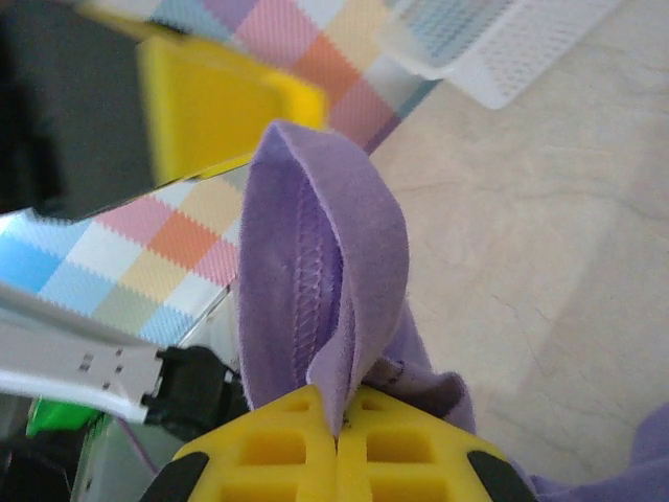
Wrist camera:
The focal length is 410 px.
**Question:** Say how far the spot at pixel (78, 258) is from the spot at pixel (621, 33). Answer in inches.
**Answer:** around 30 in

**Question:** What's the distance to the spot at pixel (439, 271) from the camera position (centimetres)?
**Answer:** around 42 cm

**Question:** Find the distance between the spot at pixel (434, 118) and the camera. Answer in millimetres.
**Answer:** around 561 mm

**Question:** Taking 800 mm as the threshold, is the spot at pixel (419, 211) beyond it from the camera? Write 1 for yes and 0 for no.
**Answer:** 0

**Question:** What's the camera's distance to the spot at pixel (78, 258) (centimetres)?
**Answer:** around 66 cm

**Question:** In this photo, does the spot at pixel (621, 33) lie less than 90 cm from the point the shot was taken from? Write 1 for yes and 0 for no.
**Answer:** 1

